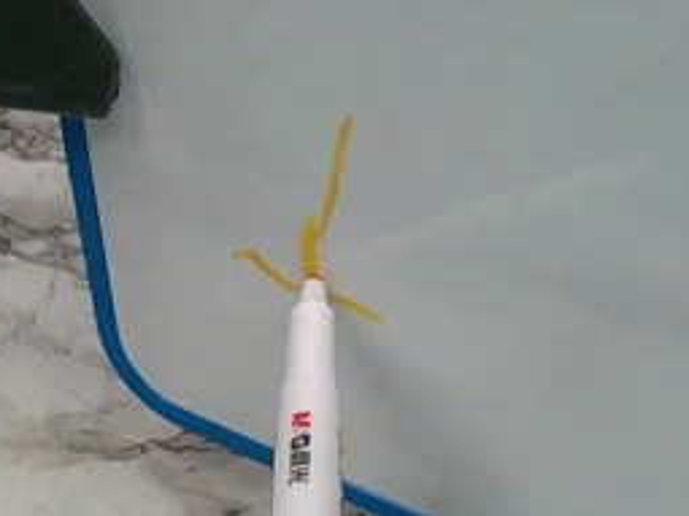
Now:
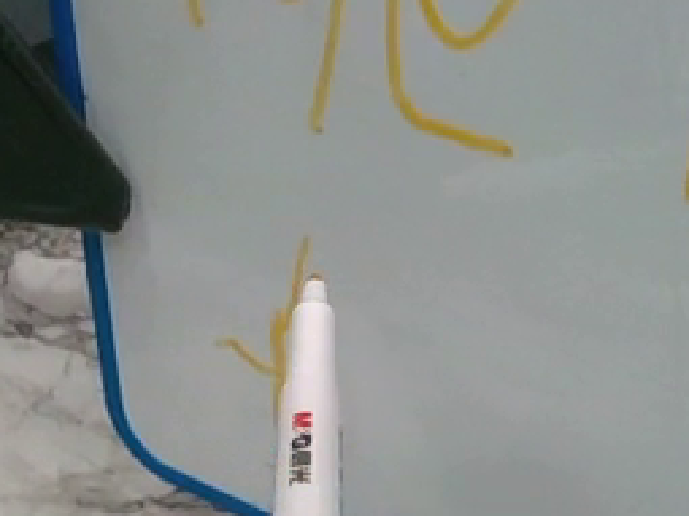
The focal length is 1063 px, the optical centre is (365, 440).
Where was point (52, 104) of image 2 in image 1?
out of view
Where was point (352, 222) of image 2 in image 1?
[408, 96]
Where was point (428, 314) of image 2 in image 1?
[505, 214]
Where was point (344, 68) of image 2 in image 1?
out of view
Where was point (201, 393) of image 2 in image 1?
[213, 317]
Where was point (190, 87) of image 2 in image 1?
out of view
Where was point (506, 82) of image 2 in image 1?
out of view
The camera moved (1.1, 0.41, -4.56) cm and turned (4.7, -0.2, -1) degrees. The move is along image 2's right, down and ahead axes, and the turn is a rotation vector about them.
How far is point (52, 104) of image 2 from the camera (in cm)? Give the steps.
Match in image 1: out of view, so can't triangulate
Depth by eye ≈ 21.8 cm
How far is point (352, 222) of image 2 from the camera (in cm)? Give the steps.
Match in image 1: (408, 96)
Lens distortion: small
Corrected for the turn = (408, 96) rotated by (-4.7, 0.2, 1) degrees = (416, 191)
Disparity in x = 416 - 352 = 64 px
Pixels from centre = 416 - 365 = 51 px
Depth = (focal length * move right - pixels from centre * move ahead) / disparity = (1063 * 1.1 - 51 * (-4.56)) / 64 = (1169.3 - (-232.56)) / 64 = 1401.86 / 64 = 21.9 cm
